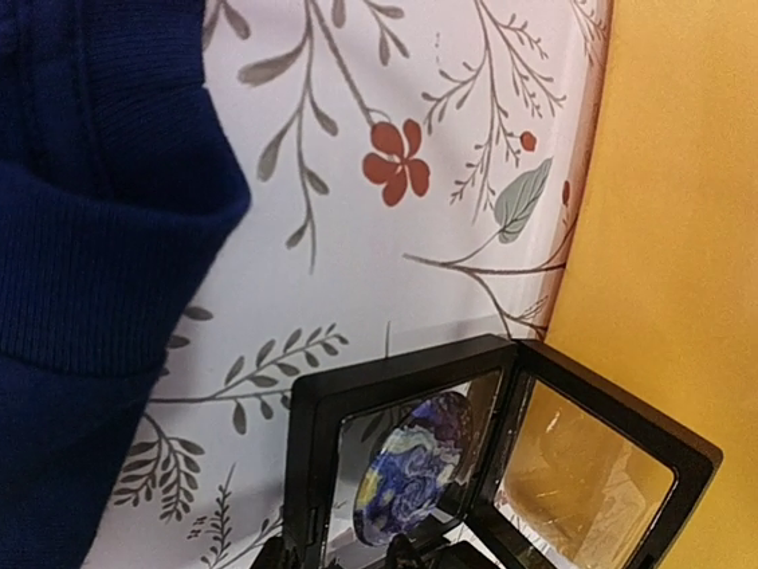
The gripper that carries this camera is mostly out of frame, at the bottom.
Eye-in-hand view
Aiming the tool tip at the cloth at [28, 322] without moving forward requires 39 mm left and 66 mm up.
